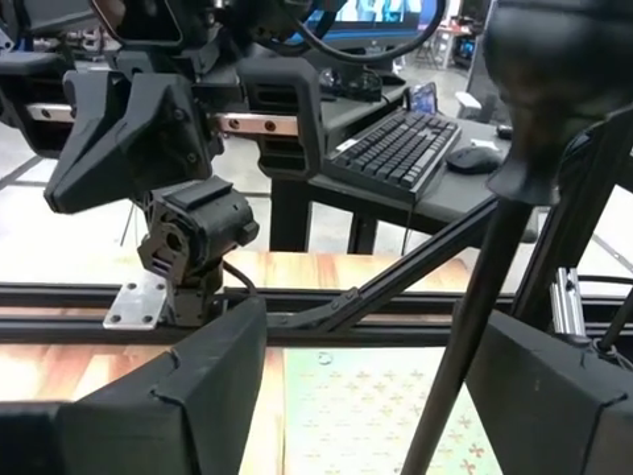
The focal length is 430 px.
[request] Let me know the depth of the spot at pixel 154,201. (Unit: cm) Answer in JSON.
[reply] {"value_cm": 36.7}
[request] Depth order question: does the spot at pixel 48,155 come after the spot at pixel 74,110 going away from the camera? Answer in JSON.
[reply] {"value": true}
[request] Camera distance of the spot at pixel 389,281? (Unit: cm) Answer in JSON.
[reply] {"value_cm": 40.7}
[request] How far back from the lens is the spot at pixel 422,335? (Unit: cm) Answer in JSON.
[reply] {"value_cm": 45.7}
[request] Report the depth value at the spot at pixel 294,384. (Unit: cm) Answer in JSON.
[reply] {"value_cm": 39.8}
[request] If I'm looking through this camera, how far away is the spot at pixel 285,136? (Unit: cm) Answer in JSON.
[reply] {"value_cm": 23.6}
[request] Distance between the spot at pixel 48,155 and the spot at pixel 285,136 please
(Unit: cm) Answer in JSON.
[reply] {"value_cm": 15.9}
